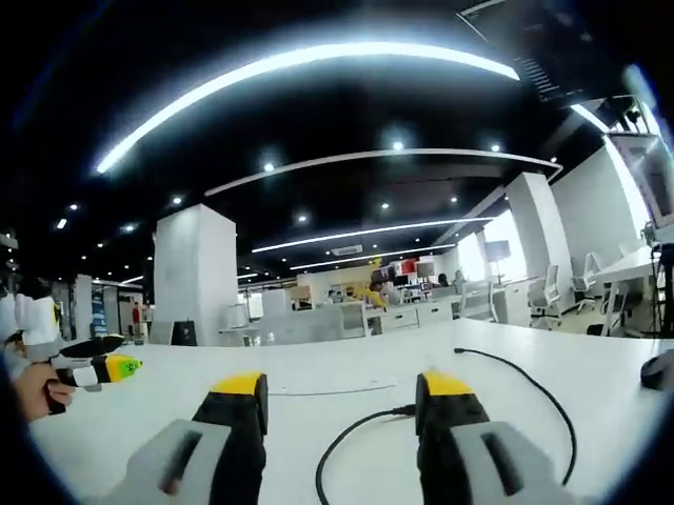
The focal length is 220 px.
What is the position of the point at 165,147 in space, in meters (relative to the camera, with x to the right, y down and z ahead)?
(-2.196, -1.522, 1.859)

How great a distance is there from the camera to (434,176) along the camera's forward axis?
11.325 ft

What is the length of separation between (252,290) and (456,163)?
5.169 meters

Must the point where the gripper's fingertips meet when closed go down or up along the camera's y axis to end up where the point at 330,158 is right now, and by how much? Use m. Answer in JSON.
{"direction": "up", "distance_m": 1.442}

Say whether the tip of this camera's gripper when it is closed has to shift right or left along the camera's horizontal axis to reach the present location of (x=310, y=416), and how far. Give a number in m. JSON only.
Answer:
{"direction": "left", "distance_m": 0.059}

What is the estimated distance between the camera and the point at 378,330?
92.71 inches

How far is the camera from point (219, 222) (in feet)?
10.228

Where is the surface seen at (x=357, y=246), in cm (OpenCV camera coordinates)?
(41.4, -48.9, 512.9)

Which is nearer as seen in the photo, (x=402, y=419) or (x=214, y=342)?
(x=402, y=419)

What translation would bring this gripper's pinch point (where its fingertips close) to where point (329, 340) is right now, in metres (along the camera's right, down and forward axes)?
(-0.063, 0.304, 0.937)

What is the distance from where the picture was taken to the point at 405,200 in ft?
14.251

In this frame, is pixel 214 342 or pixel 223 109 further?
pixel 214 342

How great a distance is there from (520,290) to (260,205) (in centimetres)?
440.5

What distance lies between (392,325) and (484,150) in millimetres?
2775

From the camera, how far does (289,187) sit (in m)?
3.454

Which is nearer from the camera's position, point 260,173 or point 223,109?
point 223,109

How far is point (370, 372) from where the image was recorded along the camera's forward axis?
48.2 centimetres

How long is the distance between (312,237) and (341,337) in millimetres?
4476

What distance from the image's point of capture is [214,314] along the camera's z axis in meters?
2.701

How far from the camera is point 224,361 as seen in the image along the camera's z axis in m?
0.710

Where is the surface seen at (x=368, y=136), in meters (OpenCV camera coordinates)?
(0.365, -1.693, 2.489)

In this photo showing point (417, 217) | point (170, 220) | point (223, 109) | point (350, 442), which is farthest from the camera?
point (417, 217)

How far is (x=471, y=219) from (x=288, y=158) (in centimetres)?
468.8

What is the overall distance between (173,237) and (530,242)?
5.911 metres

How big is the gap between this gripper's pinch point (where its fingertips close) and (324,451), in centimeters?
18.1

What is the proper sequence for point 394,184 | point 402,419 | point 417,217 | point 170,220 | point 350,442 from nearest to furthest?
point 350,442
point 402,419
point 170,220
point 394,184
point 417,217

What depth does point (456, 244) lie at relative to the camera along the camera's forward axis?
5.513 m
